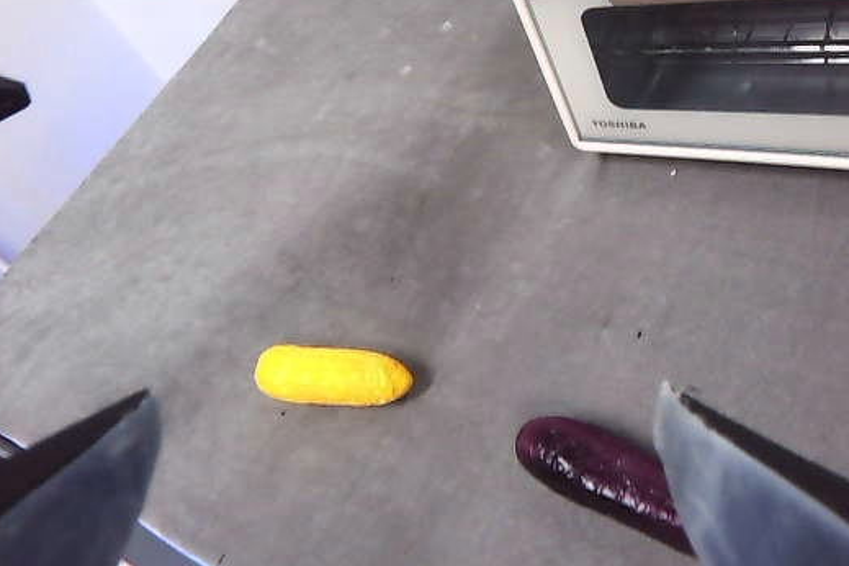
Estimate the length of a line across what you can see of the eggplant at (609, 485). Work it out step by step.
Physical span ~ 4.3 cm
Opposite edges: (596, 511), (631, 442)
Span in the image = sqrt((631 - 596)**2 + (511 - 442)**2) = 77 px
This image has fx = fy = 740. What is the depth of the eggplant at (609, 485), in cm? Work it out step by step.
Depth = focal length * physical span / span in the image = 740 * 4.3 / 77 = 41.3 cm
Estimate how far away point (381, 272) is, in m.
0.626
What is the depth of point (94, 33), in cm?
149.9
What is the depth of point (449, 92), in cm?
73.8
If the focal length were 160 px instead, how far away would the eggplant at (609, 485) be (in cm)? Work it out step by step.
Depth = focal length * physical span / span in the image = 160 * 4.3 / 77 = 8.9 cm
